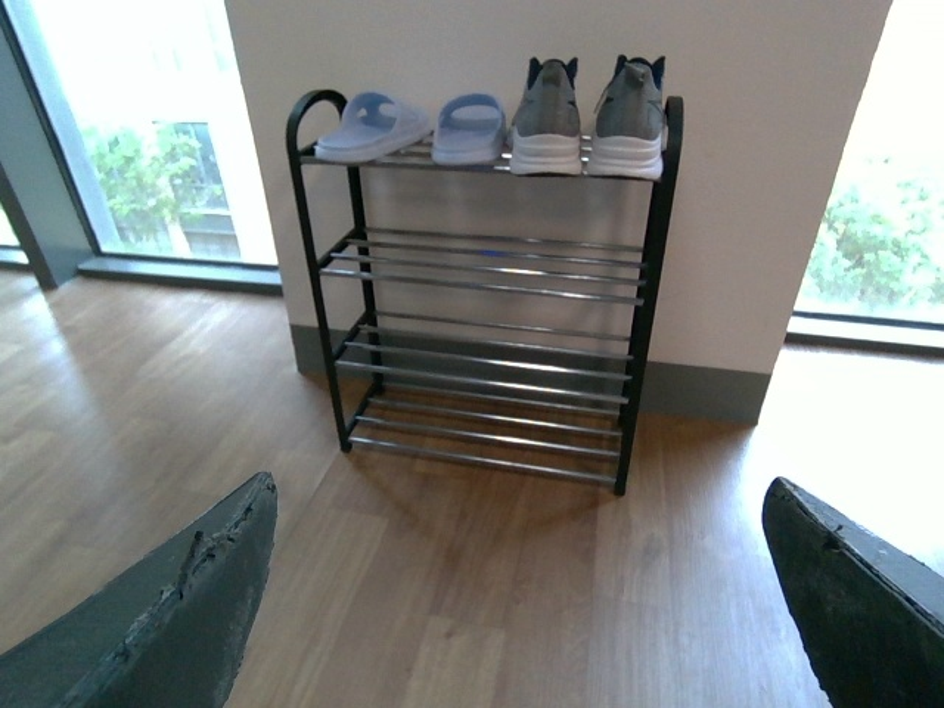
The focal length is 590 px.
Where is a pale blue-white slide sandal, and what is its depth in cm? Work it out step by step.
Pixel: (381, 124)
Edge pixels: (315, 145), (416, 107)
Size in the image = √((416 - 315)² + (145 - 107)²) = 108 px
Real size ≈ 15.2 cm
Depth = focal length · real size / size in the image = 590 · 15.2 / 108 = 83.0 cm
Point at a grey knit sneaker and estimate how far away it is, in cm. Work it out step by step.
Pixel: (630, 117)
Edge pixels: (597, 114), (663, 119)
Size in the image = √((663 - 597)² + (119 - 114)²) = 66 px
Real size ≈ 7.7 cm
Depth = focal length · real size / size in the image = 590 · 7.7 / 66 = 68.8 cm
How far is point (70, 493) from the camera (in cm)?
102.9
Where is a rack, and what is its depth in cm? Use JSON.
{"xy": [490, 409], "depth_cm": 115.1}
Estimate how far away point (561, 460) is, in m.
1.05
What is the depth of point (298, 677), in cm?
73.7
